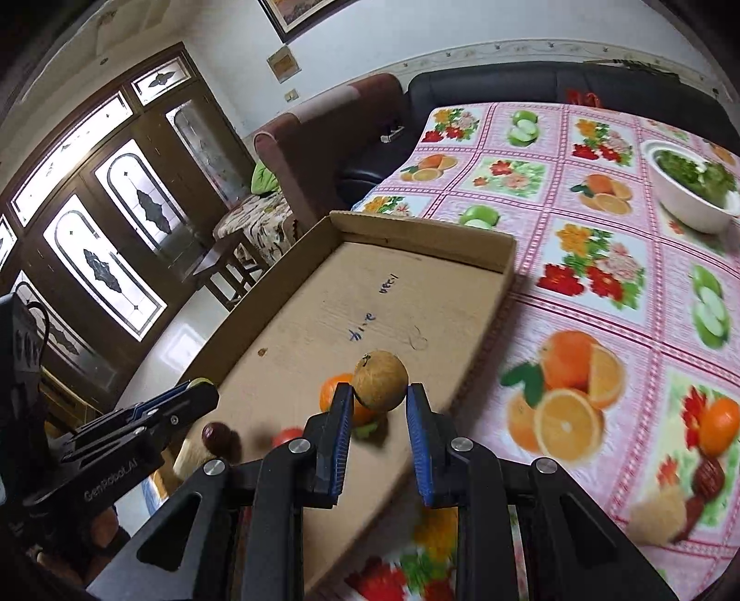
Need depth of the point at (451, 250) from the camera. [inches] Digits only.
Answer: 9.1
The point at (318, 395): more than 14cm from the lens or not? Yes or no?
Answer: yes
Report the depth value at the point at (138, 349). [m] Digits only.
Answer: 2.198
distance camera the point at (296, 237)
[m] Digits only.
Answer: 1.470
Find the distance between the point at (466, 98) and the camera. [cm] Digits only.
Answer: 104.9
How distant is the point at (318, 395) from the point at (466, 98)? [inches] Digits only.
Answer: 59.2
